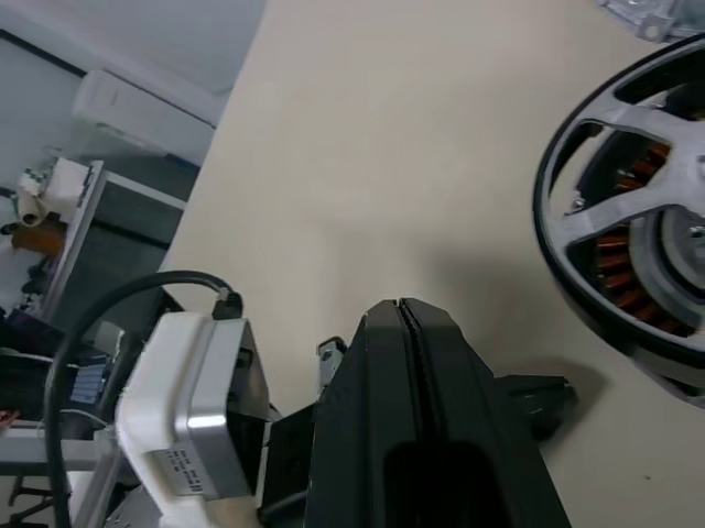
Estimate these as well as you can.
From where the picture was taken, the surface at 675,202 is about 94 millimeters away.
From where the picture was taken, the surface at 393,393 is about 63 millimeters away.
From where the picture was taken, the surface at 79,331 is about 179 millimeters away.
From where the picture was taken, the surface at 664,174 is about 95 millimeters away.
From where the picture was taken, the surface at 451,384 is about 64 millimeters away.
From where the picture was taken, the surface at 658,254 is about 109 millimeters away.
